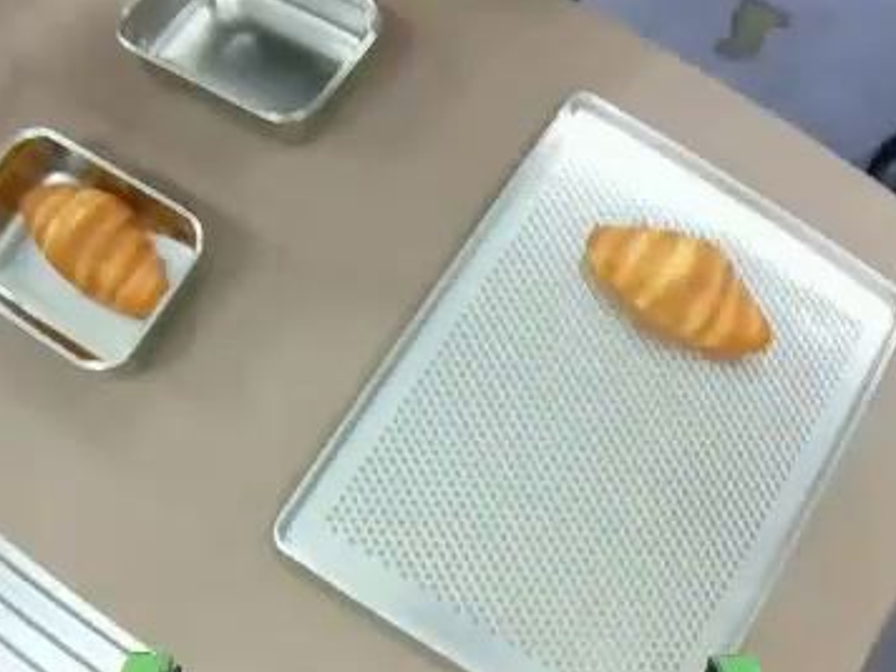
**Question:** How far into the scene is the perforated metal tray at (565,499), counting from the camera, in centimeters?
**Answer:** approx. 61.1 cm

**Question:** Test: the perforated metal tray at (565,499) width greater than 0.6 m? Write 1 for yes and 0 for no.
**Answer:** 0

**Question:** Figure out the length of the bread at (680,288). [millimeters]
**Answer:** approx. 135 mm

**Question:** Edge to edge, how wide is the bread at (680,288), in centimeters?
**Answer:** approx. 7.1 cm

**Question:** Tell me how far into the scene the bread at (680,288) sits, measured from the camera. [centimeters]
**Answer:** approx. 59.3 cm

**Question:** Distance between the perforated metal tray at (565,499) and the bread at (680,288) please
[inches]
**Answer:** approx. 6.4 in

